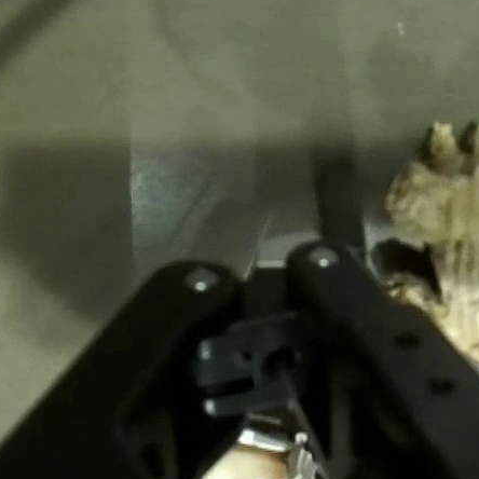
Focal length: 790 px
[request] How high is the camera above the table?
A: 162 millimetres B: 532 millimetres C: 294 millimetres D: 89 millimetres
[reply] A
